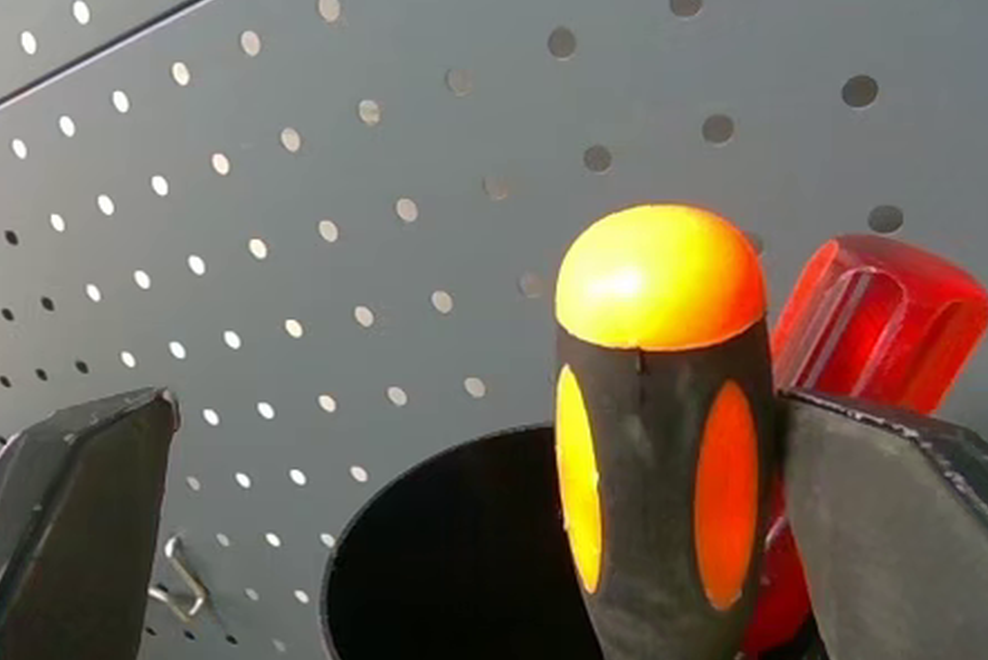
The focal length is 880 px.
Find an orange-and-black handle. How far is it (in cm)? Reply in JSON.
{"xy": [665, 406], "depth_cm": 9.6}
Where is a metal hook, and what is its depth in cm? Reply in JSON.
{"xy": [193, 607], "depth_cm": 35.1}
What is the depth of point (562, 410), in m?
0.111
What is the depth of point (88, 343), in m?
0.309
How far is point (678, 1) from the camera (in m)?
0.165
